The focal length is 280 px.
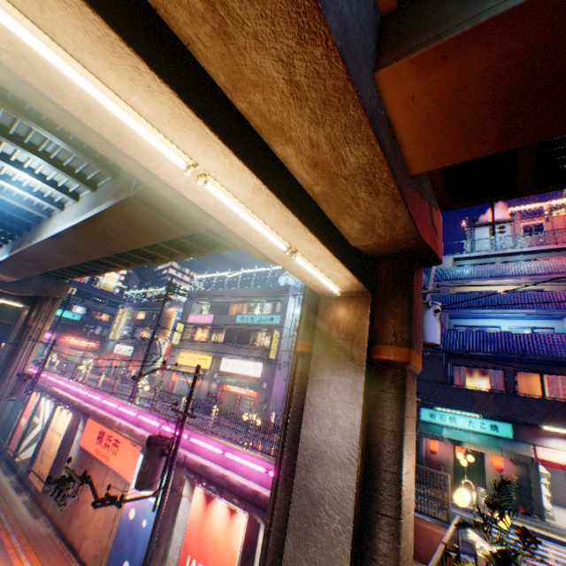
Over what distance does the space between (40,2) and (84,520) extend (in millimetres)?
20961

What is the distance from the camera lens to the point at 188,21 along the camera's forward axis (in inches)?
114

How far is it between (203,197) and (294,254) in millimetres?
2106

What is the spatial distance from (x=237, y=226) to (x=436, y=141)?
3.67 meters

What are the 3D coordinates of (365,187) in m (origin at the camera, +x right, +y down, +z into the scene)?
(1.37, -1.58, 4.69)

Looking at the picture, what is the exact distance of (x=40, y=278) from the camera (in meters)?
25.9

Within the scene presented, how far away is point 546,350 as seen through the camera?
47.8 ft

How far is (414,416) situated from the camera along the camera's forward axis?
7.16m

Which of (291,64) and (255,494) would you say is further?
(255,494)

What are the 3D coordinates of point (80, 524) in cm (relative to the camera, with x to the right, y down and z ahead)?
(-1055, 1263, 1478)

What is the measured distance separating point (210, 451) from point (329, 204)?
11.9m

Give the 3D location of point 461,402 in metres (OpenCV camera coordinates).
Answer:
(9.76, 6.56, 15.49)

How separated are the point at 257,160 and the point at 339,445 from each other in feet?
20.3

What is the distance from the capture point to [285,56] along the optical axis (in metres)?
3.04

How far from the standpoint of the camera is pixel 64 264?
1600 centimetres

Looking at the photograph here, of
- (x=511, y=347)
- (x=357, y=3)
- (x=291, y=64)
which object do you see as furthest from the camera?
(x=511, y=347)

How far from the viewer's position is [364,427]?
21.5ft

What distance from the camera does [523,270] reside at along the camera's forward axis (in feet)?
65.4

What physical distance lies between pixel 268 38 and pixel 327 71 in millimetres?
695

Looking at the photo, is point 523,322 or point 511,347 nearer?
point 511,347

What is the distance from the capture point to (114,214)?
9.08m

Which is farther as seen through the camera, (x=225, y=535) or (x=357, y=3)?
(x=225, y=535)

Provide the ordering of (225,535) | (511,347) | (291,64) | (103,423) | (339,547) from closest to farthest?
(291,64) → (339,547) → (225,535) → (511,347) → (103,423)
